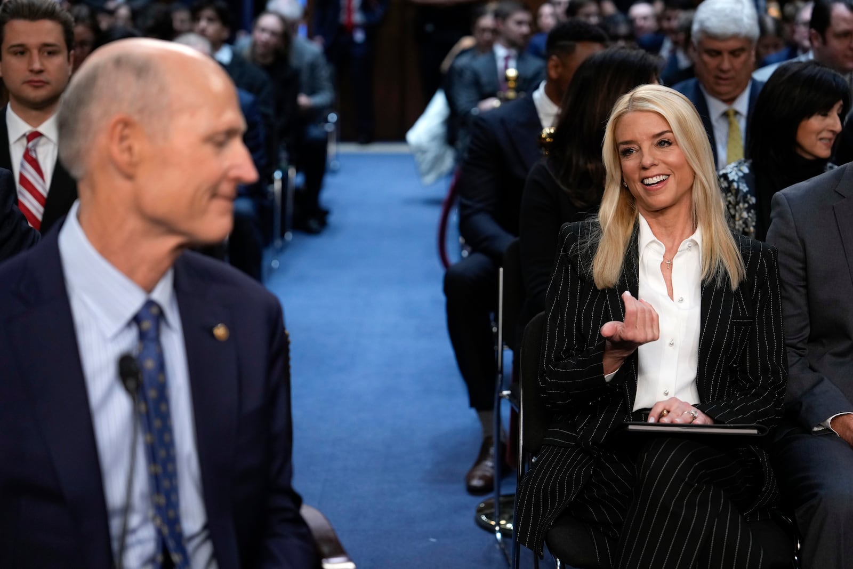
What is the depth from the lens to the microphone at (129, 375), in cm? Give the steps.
Edges: (124, 354), (135, 394)
Real size across the view: about 5.6 cm
Size in pixels = sqrt((135 - 124)^2 + (394 - 354)^2) = 41 px
Focal length: about 1040 px
Depth = focal length * real size / size in pixels = 1040 * 5.6 / 41 = 142.0 cm
